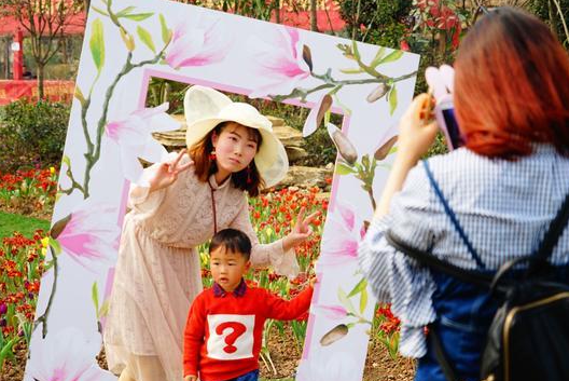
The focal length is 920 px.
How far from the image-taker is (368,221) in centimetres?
309

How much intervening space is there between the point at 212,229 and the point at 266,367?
1.13m

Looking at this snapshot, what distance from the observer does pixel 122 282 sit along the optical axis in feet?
10.8

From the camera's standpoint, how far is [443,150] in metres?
8.76

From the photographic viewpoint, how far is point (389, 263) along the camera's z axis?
1884mm

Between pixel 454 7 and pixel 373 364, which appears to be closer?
pixel 373 364

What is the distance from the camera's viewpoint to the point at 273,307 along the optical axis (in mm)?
3175

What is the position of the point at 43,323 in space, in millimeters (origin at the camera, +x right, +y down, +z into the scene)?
(-792, 436, 3050)

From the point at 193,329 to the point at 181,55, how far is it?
92 centimetres

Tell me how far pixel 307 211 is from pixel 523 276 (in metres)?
3.43

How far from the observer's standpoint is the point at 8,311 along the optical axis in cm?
425

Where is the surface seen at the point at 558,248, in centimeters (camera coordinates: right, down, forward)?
(54, 11, 179)

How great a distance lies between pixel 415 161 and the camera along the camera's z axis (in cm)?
202

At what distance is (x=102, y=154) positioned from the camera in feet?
9.92

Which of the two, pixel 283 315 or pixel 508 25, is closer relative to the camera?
pixel 508 25

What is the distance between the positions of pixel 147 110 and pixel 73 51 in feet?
60.1

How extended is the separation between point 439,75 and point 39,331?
1.66 meters

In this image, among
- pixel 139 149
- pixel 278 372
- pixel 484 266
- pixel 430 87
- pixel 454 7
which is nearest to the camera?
pixel 484 266

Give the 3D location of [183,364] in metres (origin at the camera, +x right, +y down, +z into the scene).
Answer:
(-0.35, 0.60, 3.18)

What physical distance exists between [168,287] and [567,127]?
6.13ft

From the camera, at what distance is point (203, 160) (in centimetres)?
324

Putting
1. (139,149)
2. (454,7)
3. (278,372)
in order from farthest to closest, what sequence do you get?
(454,7), (278,372), (139,149)

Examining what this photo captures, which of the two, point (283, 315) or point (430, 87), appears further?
point (283, 315)
